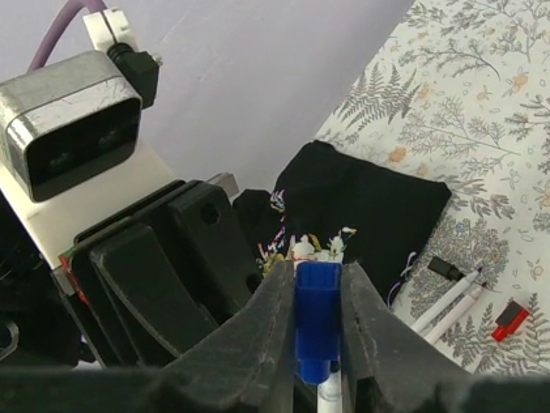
lens-to-point <406, 367> distance	7.9 cm
measured depth of point <133, 84>	20.9 cm
point <284, 199> distance to camera	62.1 cm
point <531, 122> range from camera	51.1 cm
farther from lens, point <124, 331> or point <497, 29>	Point <497, 29>
depth reading for point <358, 225>	56.5 cm
